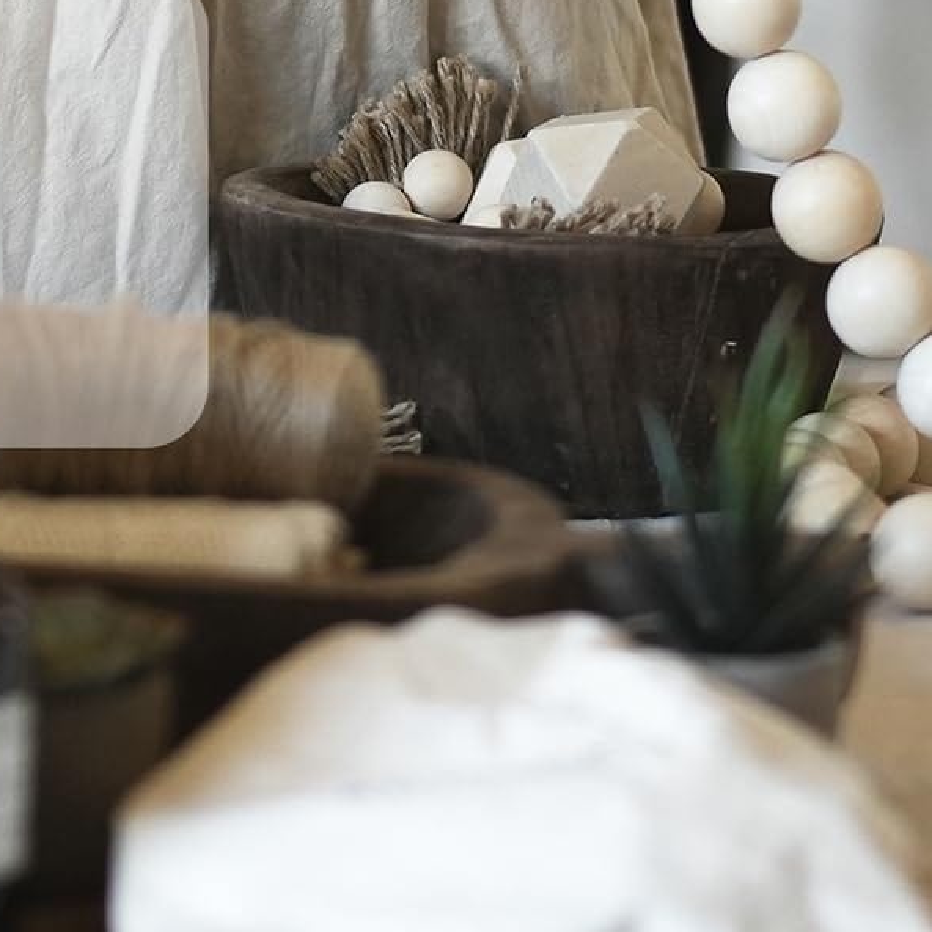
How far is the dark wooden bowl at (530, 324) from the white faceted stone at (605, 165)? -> 7.4 centimetres.
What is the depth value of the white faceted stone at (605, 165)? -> 162.3 centimetres.
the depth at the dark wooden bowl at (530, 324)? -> 157.3 centimetres.
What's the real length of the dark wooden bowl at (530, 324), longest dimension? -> 20.4 centimetres.
